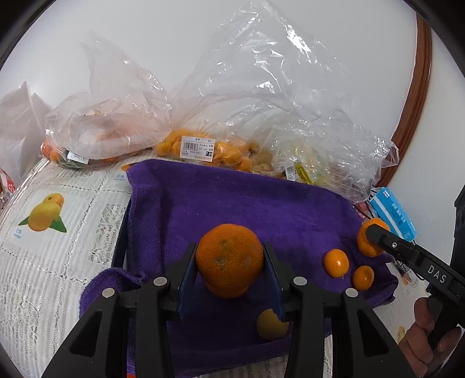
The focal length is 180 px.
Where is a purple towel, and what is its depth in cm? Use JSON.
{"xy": [238, 203], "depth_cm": 23.7}
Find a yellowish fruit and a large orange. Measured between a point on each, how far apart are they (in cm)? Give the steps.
Yellowish fruit: at (268, 324), depth: about 10.9 cm
Large orange: at (229, 257), depth: about 9.5 cm
Offset in the image plane: about 6.8 cm
Depth offset = 10.9 - 9.5 = 1.4 cm
Distance = sqrt(offset in the image plane^2 + depth offset^2) = sqrt(6.8^2 + 1.4^2) = 6.9 cm
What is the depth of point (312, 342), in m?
0.041
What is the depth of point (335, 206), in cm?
28.0
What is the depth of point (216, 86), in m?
0.135
